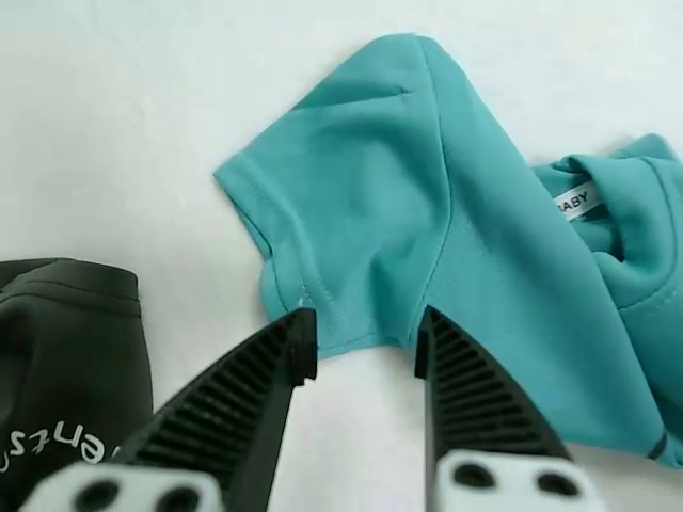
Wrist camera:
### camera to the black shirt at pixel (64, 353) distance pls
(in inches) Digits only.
7

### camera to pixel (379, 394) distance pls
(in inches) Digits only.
8

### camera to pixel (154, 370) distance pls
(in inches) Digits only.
9

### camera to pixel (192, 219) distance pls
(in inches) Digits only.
8

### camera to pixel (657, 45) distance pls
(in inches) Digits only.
7

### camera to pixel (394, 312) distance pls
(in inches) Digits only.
8

